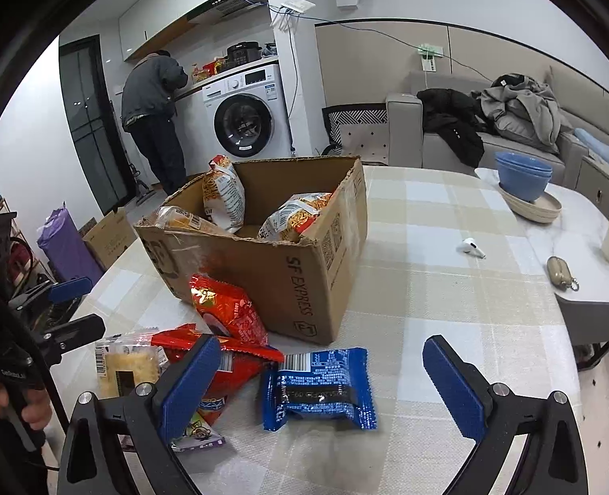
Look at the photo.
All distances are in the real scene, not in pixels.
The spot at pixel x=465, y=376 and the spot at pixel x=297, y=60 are 179.2 cm apart.
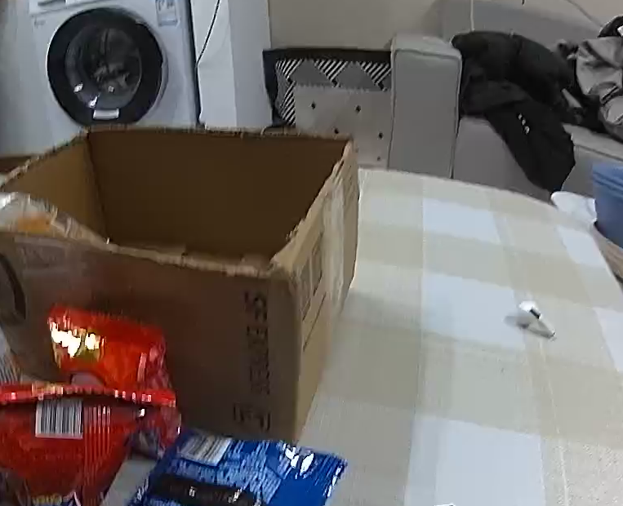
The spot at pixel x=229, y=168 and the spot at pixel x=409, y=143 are 121.7 cm apart.
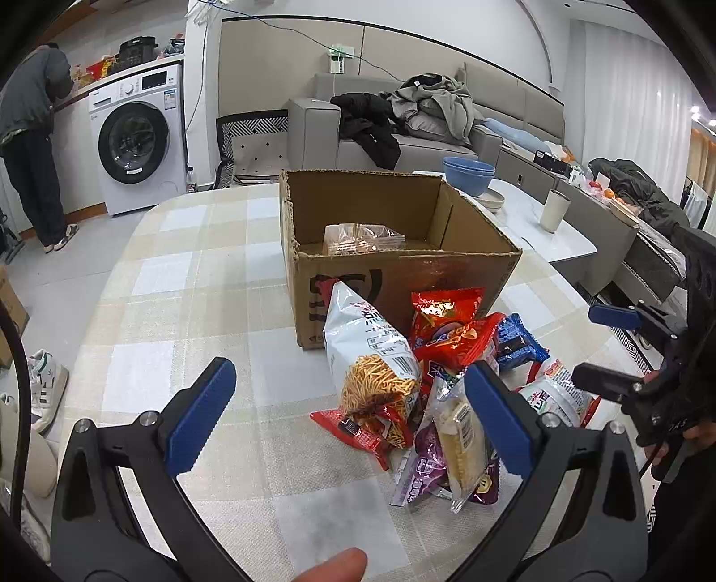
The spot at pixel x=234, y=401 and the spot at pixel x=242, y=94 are 297.4 cm apart.
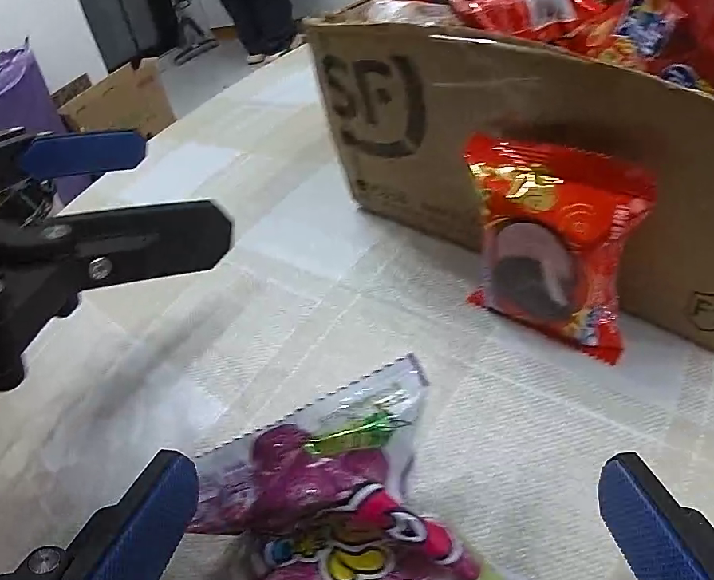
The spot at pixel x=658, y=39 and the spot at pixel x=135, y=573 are 19.5 cm apart.
